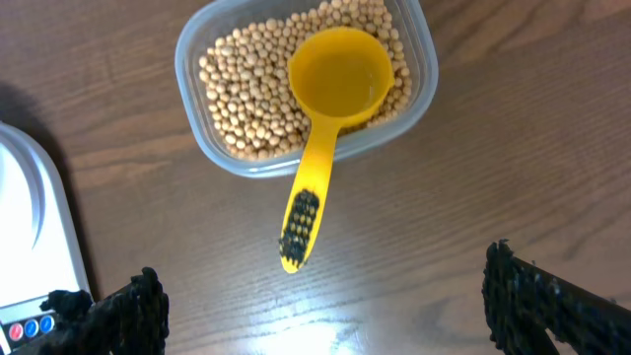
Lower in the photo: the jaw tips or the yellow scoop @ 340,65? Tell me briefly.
In the photo, the jaw tips appear lower than the yellow scoop @ 340,65.
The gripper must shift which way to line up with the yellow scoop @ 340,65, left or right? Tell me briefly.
From what I can see, right.
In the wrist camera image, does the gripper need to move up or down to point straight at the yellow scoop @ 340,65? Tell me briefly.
Shift up.
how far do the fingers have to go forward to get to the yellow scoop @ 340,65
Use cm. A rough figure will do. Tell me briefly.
About 16 centimetres.
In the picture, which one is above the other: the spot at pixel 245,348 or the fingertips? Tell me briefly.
The fingertips appear above the spot at pixel 245,348 in the picture.
